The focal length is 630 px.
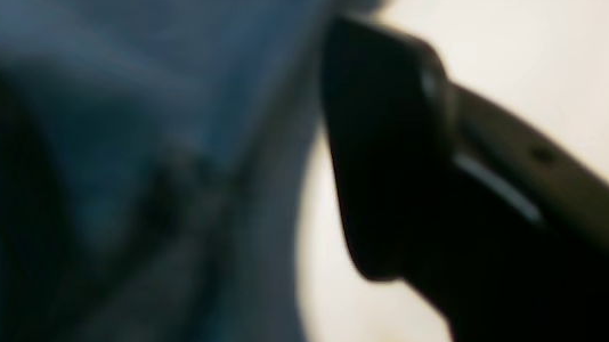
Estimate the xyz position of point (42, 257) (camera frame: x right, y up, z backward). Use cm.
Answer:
(-6.8, -2.3, -15.6)

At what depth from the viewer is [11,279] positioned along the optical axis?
0.152 meters

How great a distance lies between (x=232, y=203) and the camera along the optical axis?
0.606ft

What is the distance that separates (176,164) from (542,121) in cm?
14.9

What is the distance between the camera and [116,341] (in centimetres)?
16.4

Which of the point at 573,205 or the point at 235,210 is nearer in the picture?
the point at 573,205

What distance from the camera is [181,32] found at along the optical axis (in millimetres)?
184

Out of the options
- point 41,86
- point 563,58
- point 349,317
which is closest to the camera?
point 41,86

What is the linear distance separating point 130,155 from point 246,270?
0.157 ft

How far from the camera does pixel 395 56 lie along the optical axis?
0.086 m

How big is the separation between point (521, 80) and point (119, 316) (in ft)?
0.571

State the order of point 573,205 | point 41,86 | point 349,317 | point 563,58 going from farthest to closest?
point 563,58 → point 349,317 → point 41,86 → point 573,205

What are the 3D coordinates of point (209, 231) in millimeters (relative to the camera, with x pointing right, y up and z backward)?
(-27, -17, -180)

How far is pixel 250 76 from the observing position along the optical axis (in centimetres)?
19.2

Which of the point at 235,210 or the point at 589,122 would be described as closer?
the point at 235,210

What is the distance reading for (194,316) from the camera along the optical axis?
0.176m

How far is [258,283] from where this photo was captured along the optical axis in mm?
188

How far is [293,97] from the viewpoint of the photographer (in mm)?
196

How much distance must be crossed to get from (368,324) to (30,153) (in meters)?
0.120

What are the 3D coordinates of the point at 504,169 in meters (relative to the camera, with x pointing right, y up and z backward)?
(0.021, 0.001, -0.076)

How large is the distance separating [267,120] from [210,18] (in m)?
0.036

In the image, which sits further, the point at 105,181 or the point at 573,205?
the point at 105,181

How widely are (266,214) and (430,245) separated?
11.0cm
